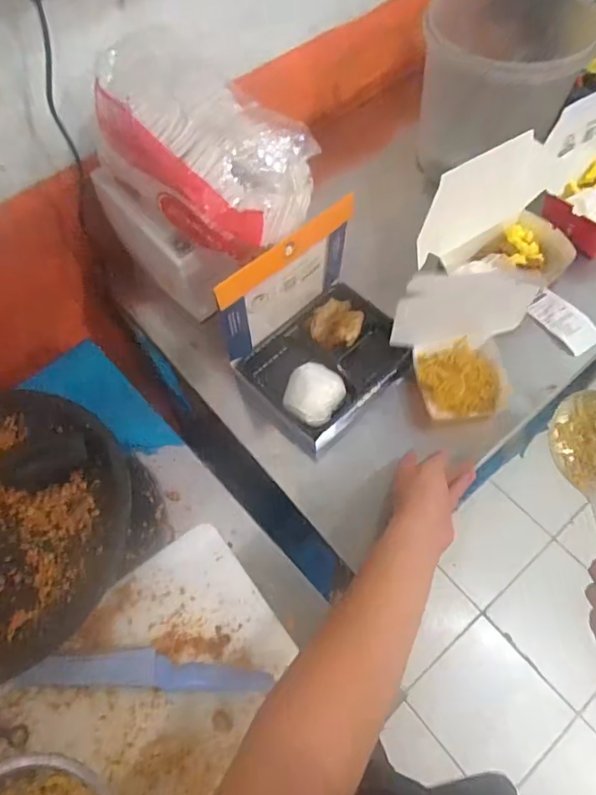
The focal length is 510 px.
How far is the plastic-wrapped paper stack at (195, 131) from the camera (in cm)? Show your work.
Edges: (96, 71), (305, 219)
True size ≈ 32.0 cm
Size in pixels = √((305 − 96)² + (219 − 71)²) = 256 px
Depth = focal length × true size ÷ size in pixels = 510 × 32.0 ÷ 256 = 63.8 cm
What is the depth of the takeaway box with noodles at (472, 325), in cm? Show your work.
Edges: (464, 272), (464, 419)
True size ≈ 18.5 cm
Size in pixels = 419 − 272 = 147 px
Depth = focal length × true size ÷ size in pixels = 510 × 18.5 ÷ 147 = 64.2 cm
